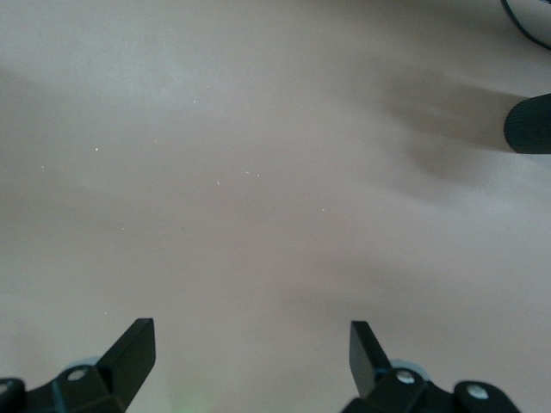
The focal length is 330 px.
the spot at pixel x=429, y=267 depth (meters) ... 0.620
depth at the spot at pixel x=325, y=16 (meters) ... 0.548
3D dist the spot at pixel x=418, y=391 to the spot at pixel x=448, y=331 (meters) ... 0.643
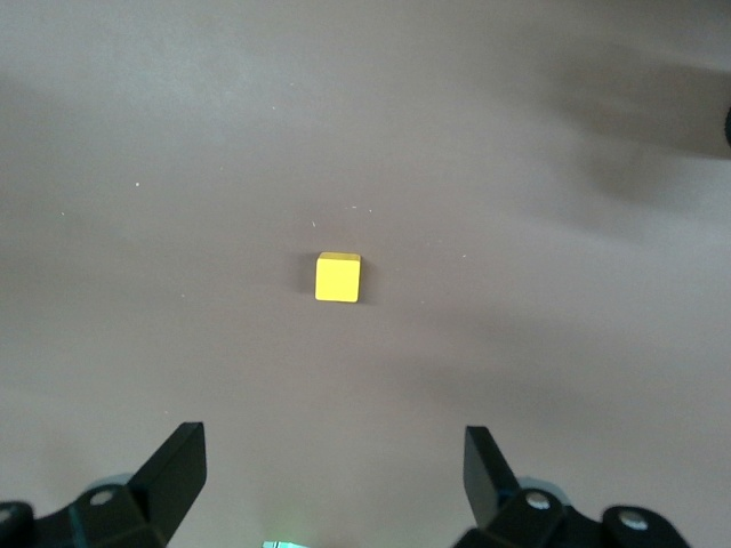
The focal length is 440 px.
the spot at pixel x=214, y=238 depth (meters) ... 0.553
depth at the spot at pixel x=226, y=130 (meters) ... 0.525
3D dist the spot at pixel x=214, y=238 to the spot at pixel x=106, y=405 (meters) ... 0.287
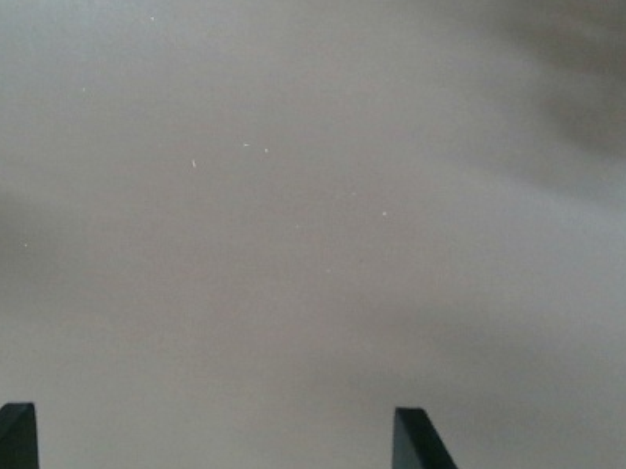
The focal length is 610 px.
the spot at pixel x=43, y=256 depth (meters) ... 0.603
depth at the spot at pixel x=174, y=284 (meters) ... 0.614
3D dist the spot at pixel x=487, y=327 to the spot at pixel x=367, y=30 (meters) ... 0.317
